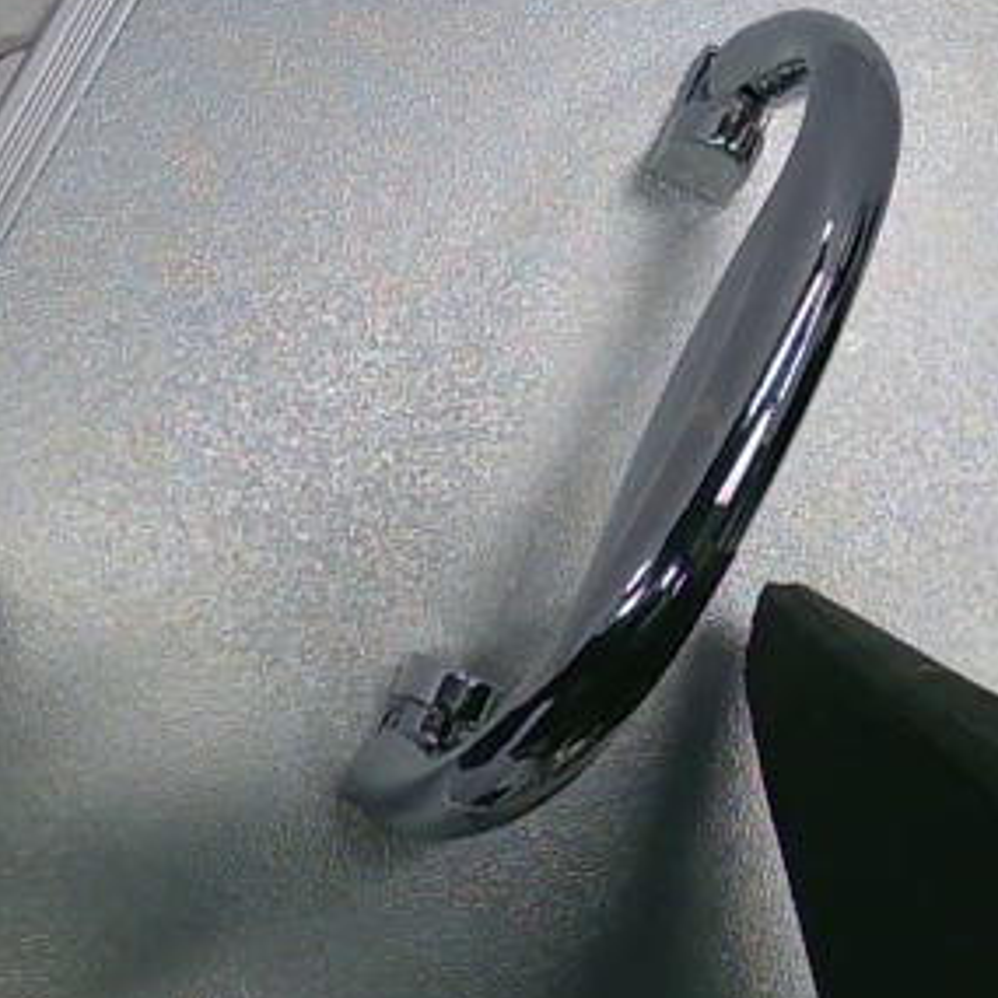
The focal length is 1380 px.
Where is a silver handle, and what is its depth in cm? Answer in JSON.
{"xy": [737, 397], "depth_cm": 11.5}
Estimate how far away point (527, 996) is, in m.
0.150
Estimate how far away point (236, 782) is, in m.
0.152
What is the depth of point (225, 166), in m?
0.161
